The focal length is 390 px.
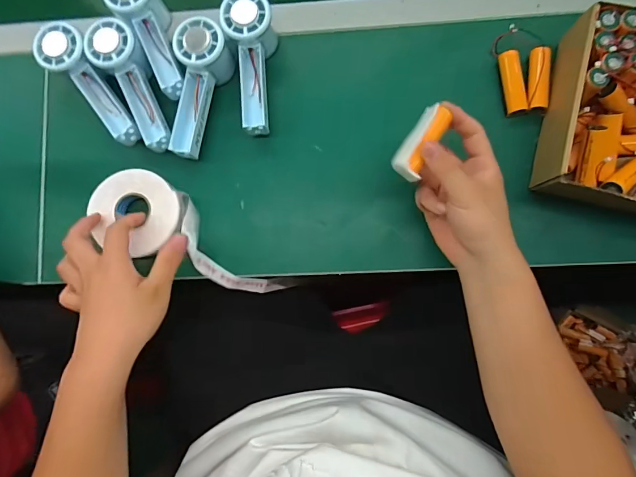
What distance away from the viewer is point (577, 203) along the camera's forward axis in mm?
488

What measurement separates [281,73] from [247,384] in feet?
1.714

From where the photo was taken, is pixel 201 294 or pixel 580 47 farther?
pixel 201 294

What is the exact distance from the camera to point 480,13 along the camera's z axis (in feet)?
1.543

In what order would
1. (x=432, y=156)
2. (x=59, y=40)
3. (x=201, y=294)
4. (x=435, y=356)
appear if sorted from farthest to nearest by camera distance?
(x=201, y=294) > (x=435, y=356) > (x=59, y=40) > (x=432, y=156)

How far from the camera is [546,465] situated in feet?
1.168

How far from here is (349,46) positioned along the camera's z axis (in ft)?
1.560

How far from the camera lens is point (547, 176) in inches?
15.71

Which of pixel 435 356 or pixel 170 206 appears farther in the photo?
pixel 435 356

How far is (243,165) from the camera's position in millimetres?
473

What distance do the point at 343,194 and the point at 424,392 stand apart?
1.261 feet

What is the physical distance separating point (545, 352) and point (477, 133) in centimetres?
21.4

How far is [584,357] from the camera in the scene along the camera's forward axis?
0.964m

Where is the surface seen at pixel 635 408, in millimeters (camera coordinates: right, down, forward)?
(655, 351, 798)

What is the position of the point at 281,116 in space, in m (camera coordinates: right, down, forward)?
(-0.045, -0.150, 0.474)

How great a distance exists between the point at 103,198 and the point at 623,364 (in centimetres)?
114.7

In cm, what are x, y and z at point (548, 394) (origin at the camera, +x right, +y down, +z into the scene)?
(20.9, 14.1, 35.2)

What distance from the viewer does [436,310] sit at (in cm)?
65.1

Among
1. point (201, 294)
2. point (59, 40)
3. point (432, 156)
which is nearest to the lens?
point (432, 156)

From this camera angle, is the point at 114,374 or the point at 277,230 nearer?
the point at 114,374

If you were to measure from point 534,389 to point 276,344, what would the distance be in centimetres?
45.9

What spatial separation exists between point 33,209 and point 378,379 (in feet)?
1.875

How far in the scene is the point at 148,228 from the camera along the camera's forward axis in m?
0.455
